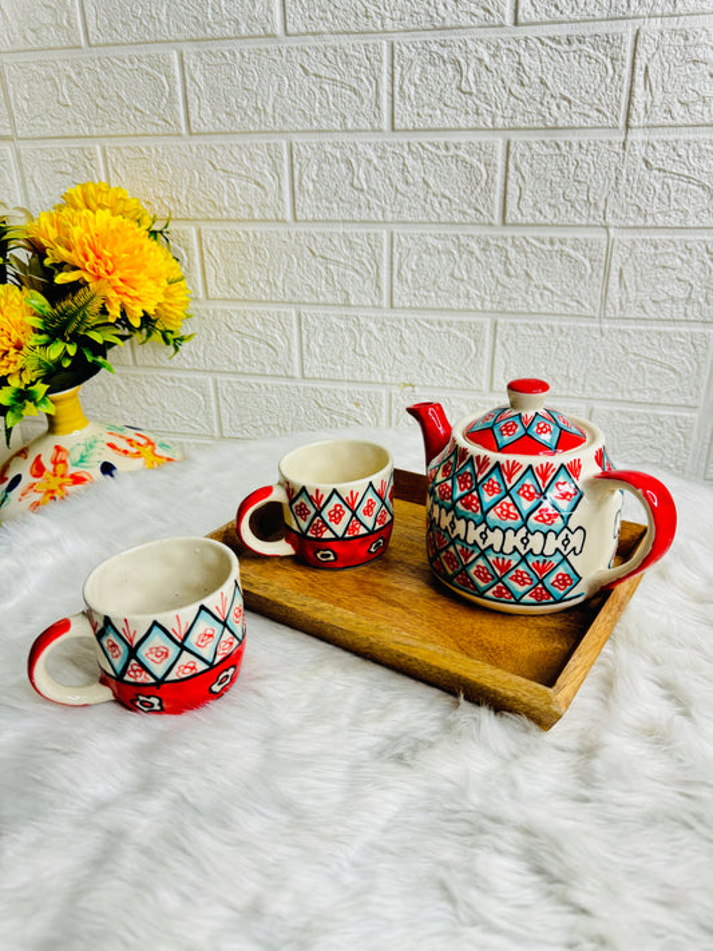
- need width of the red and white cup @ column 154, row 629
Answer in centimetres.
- My estimate is 12.6 centimetres.
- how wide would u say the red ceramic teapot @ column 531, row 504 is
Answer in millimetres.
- About 169 millimetres, judging by the image.
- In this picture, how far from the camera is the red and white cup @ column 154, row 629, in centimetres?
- Around 54.0 centimetres.
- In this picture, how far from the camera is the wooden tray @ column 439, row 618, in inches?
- I'd estimate 25.0 inches.
